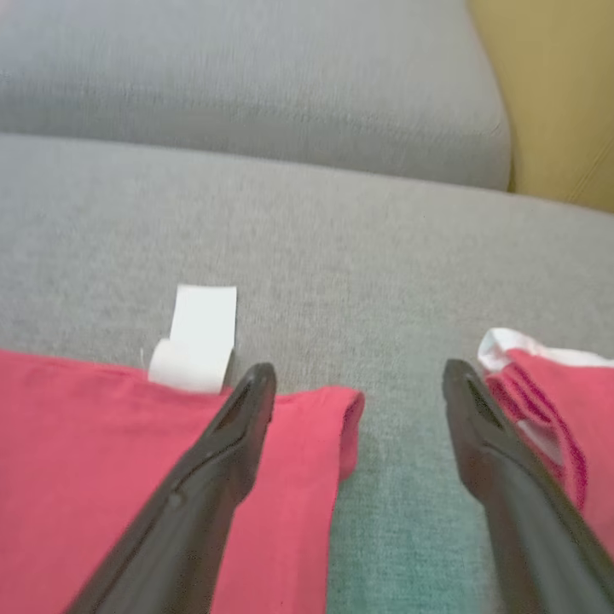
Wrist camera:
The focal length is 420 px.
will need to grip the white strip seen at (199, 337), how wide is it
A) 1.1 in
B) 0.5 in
A)
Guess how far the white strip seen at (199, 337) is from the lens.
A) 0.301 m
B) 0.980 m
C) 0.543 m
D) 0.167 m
D)
